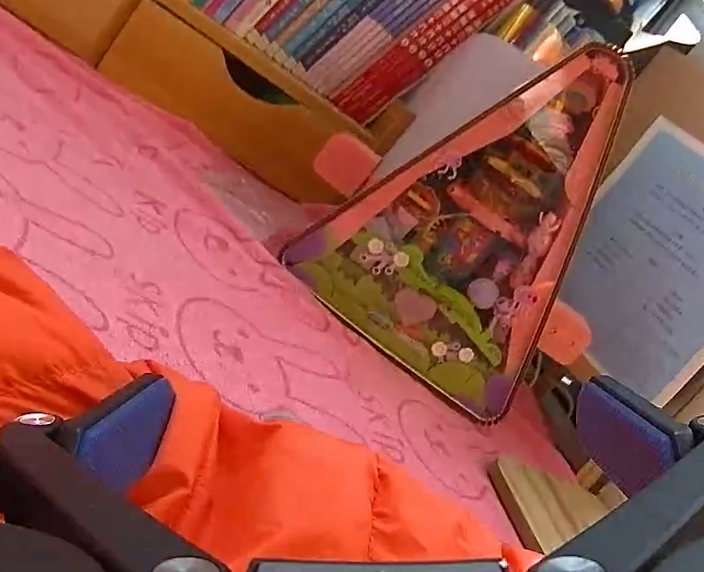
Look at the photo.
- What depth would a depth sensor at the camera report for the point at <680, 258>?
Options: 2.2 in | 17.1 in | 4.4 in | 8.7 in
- 17.1 in
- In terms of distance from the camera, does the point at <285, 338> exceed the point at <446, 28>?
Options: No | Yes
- No
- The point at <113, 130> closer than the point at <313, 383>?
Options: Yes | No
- No
